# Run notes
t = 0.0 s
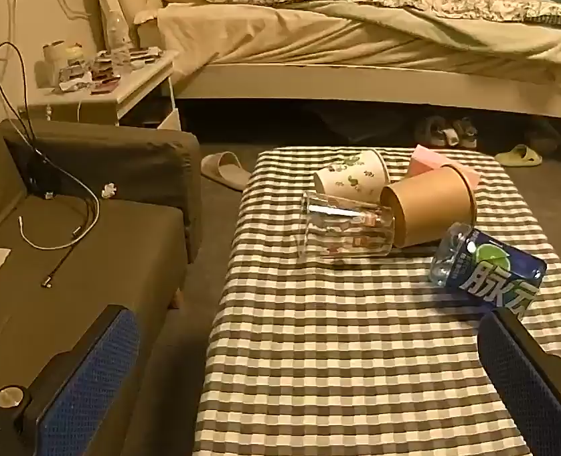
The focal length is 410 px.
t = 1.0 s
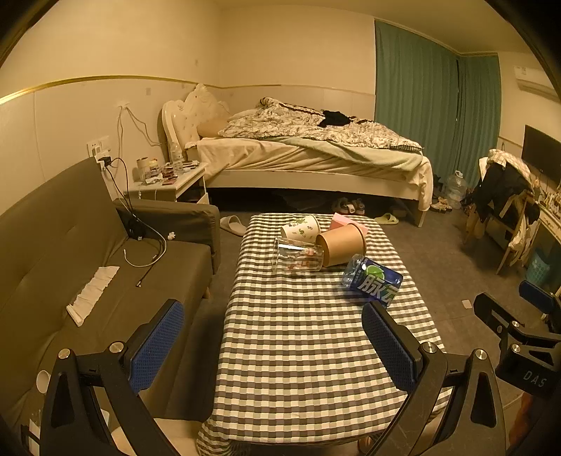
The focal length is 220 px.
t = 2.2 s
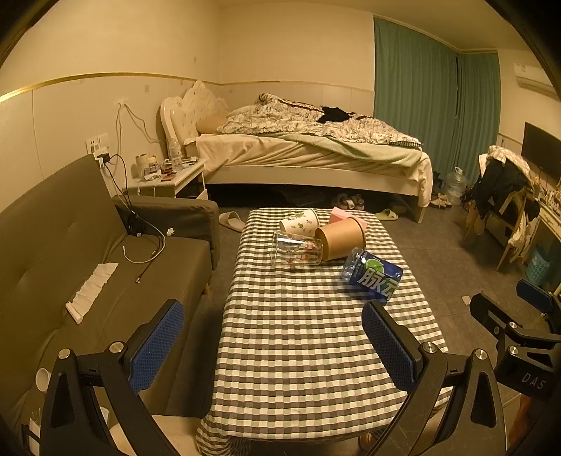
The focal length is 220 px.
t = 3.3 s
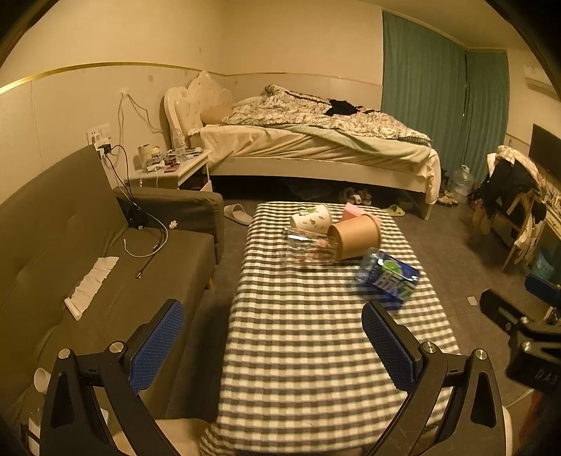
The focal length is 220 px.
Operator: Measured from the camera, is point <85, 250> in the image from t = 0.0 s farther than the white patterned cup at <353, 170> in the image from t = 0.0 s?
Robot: yes
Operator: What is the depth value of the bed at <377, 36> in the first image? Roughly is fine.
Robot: Maybe 136 centimeters.
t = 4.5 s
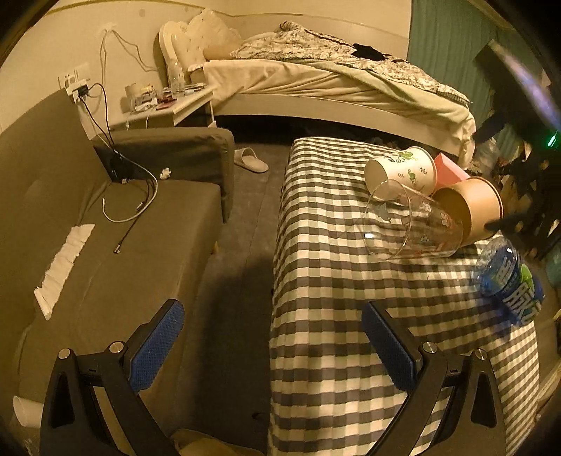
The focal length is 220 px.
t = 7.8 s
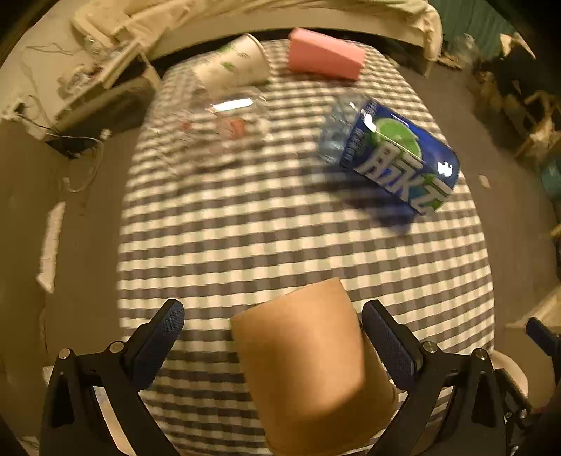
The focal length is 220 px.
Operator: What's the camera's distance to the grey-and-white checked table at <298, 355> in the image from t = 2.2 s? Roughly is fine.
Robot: About 29 centimeters.
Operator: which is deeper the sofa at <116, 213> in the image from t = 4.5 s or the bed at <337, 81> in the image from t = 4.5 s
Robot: the bed
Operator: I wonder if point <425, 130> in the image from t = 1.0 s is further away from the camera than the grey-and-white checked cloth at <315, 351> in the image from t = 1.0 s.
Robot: yes
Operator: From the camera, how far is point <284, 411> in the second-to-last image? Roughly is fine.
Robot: Roughly 12 centimeters.
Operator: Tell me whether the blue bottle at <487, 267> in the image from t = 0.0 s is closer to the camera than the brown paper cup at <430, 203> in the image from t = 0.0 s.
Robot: yes
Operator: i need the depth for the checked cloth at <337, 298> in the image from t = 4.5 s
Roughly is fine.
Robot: The depth is 17 centimeters.
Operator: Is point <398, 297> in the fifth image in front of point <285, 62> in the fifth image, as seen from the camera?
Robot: yes
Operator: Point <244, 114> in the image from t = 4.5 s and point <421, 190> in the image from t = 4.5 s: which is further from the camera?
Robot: Point <244, 114> in the image from t = 4.5 s is farther.
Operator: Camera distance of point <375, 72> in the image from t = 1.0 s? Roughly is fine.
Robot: I'd estimate 204 centimeters.
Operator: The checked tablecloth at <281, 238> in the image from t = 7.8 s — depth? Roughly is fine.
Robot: About 18 centimeters from the camera.
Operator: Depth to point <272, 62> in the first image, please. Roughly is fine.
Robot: 147 centimeters, roughly.
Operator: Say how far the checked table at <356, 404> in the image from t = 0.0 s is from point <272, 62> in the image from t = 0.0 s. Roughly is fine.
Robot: 138 centimeters or so.
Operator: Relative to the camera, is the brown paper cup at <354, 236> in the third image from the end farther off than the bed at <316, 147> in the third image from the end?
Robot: no
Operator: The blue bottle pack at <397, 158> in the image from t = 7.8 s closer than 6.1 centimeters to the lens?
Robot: no
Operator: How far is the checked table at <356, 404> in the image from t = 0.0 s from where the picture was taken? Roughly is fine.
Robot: I'd say 32 centimeters.
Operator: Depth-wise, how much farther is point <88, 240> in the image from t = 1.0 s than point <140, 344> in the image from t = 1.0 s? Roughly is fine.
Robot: 60 centimeters.
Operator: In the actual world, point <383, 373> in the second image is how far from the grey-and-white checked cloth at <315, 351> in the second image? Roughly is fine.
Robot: Around 12 centimeters.
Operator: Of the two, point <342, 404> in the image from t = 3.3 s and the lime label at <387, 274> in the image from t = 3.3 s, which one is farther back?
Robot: The lime label at <387, 274> in the image from t = 3.3 s is further away.
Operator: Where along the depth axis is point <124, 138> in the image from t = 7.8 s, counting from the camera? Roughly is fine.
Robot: Maybe 52 centimeters.
